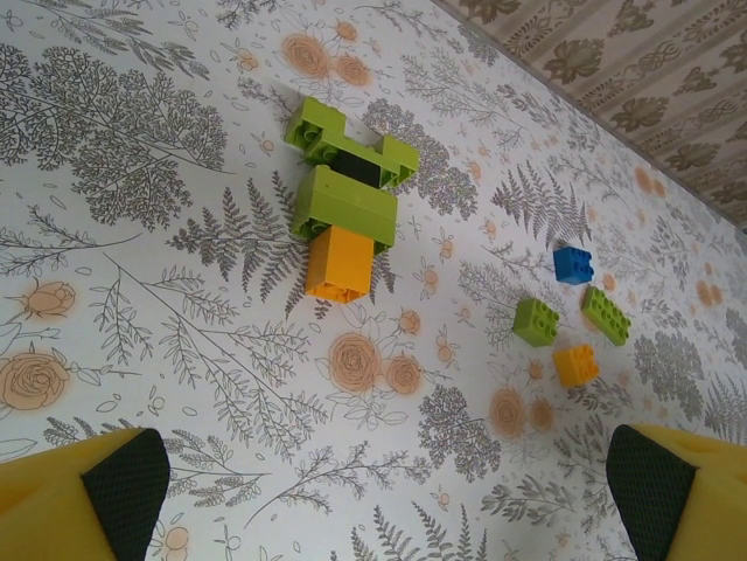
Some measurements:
Input: how much further forward from the gripper tips to the lime-green square brick at (535,321)
Answer in millimetres. No need to be exact. Digits only.
Output: 265
Input: how far is the hand from the blue brick at (574,269) at the finger tips
Answer in millimetres. No need to be exact. Digits only.
Output: 401
Input: Align with the lime-green square brick at (535,321): left or right?
Output: right
